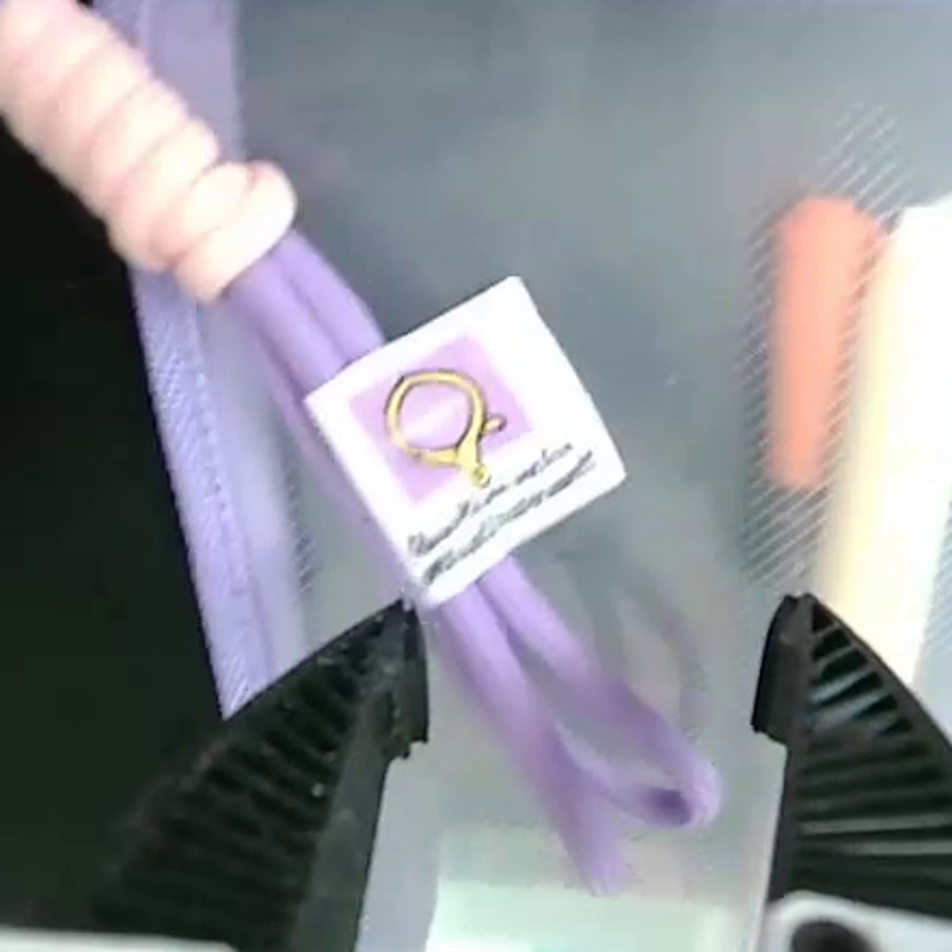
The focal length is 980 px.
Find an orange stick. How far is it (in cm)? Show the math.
Pixel: (817, 337)
Opposite edges: (768, 475), (836, 198)
Apparent size = √((836 − 768)² + (475 − 198)²) = 285 px
True size ≈ 4.5 cm
Depth = focal length × true size ÷ apparent size = 980 × 4.5 ÷ 285 = 15.5 cm
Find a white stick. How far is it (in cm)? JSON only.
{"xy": [929, 411], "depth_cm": 16.3}
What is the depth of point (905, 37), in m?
0.139
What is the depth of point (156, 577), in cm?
17.1
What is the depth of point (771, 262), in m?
0.152
